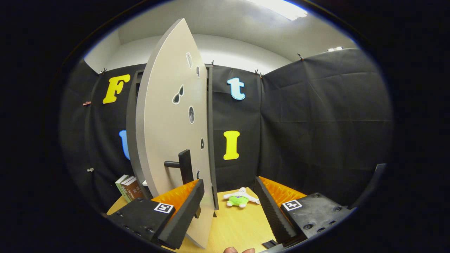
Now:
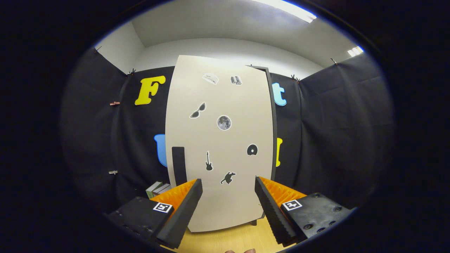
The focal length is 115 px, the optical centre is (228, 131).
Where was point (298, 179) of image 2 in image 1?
[261, 172]
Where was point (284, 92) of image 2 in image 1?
[243, 86]
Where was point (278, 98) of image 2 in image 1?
[236, 92]
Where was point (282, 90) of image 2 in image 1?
[241, 84]
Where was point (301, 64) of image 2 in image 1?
[269, 60]
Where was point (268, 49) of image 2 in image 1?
[237, 44]
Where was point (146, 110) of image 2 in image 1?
[112, 108]
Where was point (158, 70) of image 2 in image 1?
[125, 69]
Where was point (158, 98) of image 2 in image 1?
[122, 96]
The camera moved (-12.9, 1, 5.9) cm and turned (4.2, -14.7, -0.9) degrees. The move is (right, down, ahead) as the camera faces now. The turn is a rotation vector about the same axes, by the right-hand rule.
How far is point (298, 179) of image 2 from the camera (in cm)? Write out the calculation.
In image 1: (261, 172)
Lens distortion: too large to triangulate
Estimated depth ~ 108.6 cm
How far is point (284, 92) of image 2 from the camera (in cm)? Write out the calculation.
In image 1: (243, 86)
Lens distortion: too large to triangulate
Estimated depth ~ 111.9 cm
